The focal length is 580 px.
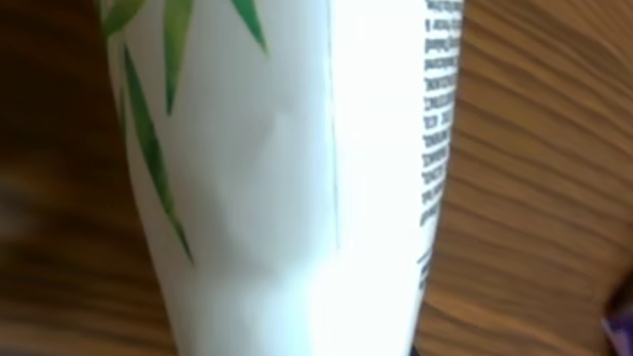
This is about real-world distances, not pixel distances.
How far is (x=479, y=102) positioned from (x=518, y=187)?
0.04m

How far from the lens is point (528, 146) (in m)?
0.22

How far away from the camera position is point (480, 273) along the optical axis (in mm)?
212

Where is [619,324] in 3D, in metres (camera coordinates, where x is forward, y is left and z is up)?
(0.266, -0.135, -0.065)

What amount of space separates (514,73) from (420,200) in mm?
159

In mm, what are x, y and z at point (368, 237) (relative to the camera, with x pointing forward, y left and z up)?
(61, -5, -6)

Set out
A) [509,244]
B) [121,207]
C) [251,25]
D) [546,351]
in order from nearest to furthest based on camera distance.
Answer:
1. [251,25]
2. [121,207]
3. [509,244]
4. [546,351]

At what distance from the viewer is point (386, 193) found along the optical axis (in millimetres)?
61

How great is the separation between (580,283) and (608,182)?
1.83 inches

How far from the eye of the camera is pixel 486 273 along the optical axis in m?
0.21

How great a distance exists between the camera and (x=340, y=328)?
6.1cm

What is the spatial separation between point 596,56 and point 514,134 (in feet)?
0.21

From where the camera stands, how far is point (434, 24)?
0.210 feet

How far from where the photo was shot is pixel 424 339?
19.8 centimetres

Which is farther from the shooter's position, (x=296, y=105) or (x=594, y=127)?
(x=594, y=127)

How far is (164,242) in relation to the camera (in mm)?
63

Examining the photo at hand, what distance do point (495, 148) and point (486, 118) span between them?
1.2 centimetres

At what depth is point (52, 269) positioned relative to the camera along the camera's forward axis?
124mm

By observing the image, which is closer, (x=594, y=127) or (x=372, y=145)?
(x=372, y=145)

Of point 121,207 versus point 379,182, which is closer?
point 379,182

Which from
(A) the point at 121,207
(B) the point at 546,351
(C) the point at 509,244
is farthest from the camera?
(B) the point at 546,351

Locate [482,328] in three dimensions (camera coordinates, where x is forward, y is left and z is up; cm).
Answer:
(21.7, -6.1, -5.4)
